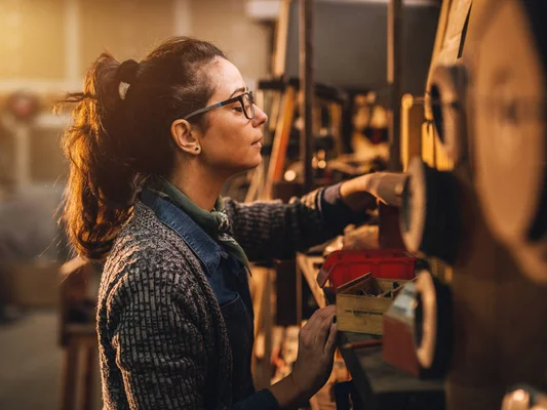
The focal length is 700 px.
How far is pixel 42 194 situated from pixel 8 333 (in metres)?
1.97

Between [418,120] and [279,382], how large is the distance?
0.85m

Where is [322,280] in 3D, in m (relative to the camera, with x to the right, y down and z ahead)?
(0.10, 0.15, 1.42)

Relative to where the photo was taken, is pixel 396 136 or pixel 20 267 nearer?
pixel 396 136

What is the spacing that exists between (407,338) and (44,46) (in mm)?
8920

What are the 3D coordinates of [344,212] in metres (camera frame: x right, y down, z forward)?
(0.19, 0.02, 1.90)

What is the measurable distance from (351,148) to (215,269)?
201 cm

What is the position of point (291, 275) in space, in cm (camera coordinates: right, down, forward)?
(6, 24, 238)

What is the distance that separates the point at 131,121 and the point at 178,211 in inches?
10.2

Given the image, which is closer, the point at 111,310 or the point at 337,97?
the point at 111,310

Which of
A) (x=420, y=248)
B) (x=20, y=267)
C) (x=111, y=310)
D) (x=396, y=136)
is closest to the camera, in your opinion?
(x=420, y=248)

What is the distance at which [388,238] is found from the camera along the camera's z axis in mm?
1628

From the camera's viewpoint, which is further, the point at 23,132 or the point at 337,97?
the point at 23,132

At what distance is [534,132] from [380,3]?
2547mm

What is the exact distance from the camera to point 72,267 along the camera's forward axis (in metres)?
2.85

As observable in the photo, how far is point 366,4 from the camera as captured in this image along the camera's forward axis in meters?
3.03

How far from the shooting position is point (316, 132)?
10.4 ft

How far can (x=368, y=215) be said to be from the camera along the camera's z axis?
2.01m

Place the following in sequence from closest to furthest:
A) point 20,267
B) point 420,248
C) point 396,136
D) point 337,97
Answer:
point 420,248 < point 396,136 < point 337,97 < point 20,267

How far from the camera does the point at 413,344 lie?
94cm

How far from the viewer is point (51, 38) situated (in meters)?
9.02

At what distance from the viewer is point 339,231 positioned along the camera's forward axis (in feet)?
6.43

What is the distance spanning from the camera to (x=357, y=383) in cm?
101
